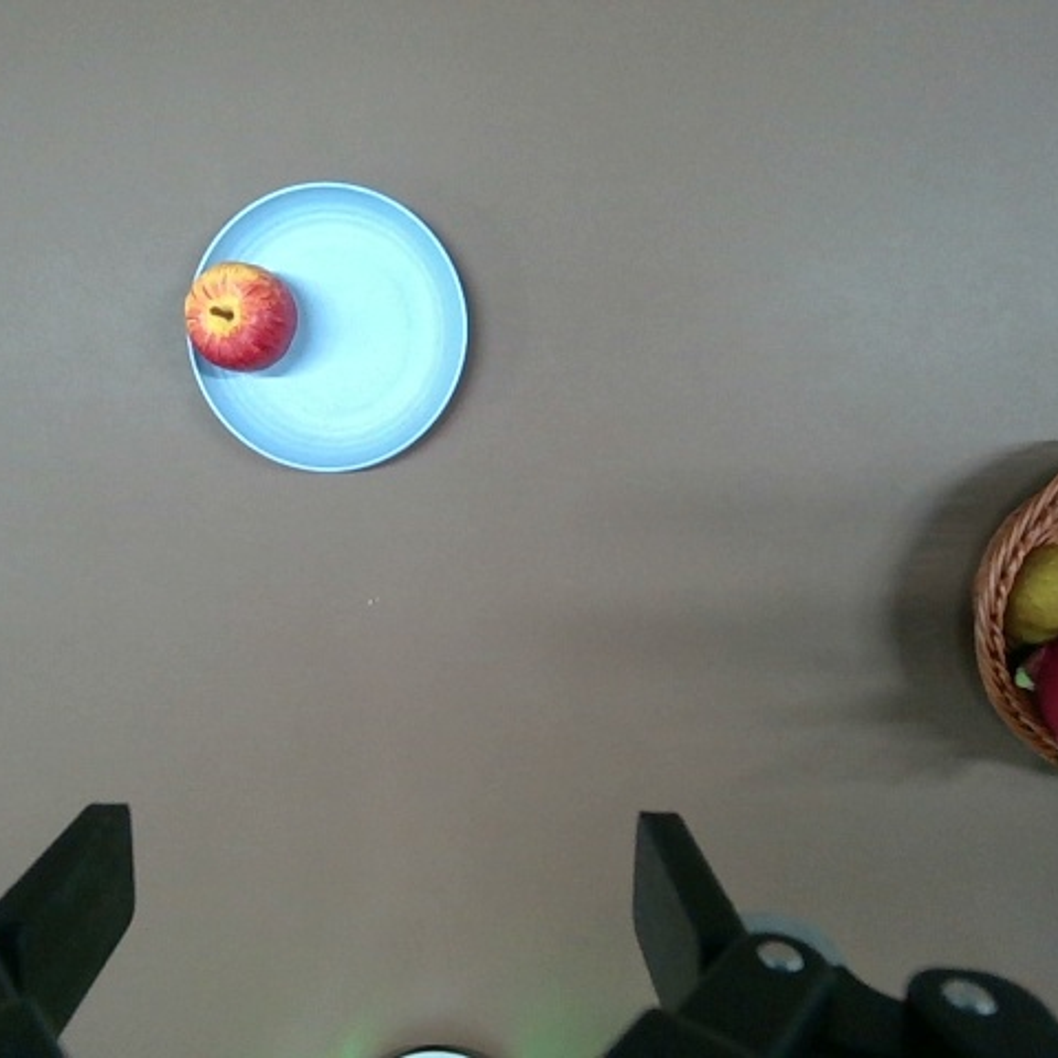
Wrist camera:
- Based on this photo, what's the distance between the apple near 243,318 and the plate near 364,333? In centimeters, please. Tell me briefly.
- Going straight from the apple near 243,318 to the plate near 364,333 covers 9.2 cm.
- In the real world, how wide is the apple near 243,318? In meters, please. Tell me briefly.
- In reality, the apple near 243,318 is 0.073 m wide.
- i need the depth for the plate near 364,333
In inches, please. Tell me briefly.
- The camera is separated from the plate near 364,333 by 24.3 in.
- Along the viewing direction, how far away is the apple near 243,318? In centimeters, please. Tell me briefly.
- From where the picture was taken, the apple near 243,318 is about 56.7 cm away.
